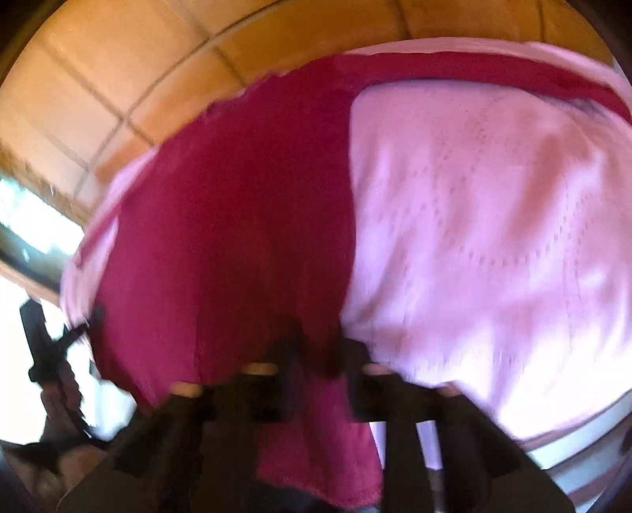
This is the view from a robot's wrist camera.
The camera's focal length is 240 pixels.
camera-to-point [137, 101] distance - 470 millimetres
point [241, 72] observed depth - 461 millimetres
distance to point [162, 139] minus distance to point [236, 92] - 122 millimetres
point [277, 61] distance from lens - 438 millimetres
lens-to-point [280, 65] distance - 450 millimetres
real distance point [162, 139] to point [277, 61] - 488 millimetres
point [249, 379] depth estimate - 70 millimetres
